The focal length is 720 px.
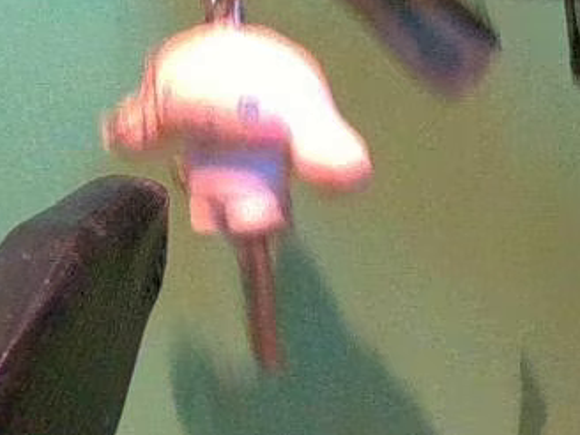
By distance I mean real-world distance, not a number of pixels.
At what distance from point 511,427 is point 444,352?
6.6 centimetres

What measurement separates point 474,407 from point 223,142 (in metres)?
0.21

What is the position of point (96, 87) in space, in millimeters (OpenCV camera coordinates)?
(-47, -32, 178)

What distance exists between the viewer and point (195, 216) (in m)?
0.14

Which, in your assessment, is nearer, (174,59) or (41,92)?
(174,59)

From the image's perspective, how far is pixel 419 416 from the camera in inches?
11.07

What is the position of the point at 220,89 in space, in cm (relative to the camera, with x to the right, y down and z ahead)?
(-1.2, -2.2, 12.5)

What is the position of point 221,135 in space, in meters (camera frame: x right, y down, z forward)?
(-0.012, -0.015, 0.127)

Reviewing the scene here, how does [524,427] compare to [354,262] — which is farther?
[524,427]

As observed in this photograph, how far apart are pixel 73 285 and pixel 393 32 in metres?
0.09

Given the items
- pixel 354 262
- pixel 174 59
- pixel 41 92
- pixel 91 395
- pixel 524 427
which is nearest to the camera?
pixel 91 395

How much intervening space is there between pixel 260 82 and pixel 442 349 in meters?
0.18

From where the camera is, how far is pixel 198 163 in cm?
13.3

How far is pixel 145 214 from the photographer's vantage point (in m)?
0.10

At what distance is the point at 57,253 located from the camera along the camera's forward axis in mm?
75

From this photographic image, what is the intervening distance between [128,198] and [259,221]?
4.3 cm

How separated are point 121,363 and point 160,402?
0.442ft

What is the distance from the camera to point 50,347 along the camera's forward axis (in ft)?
0.23

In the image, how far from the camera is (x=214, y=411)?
0.23 metres

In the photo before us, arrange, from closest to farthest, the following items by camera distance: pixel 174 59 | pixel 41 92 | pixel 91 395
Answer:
pixel 91 395 < pixel 174 59 < pixel 41 92

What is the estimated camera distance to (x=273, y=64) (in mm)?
127

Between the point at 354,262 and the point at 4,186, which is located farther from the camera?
the point at 354,262

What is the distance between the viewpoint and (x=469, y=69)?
13.8cm
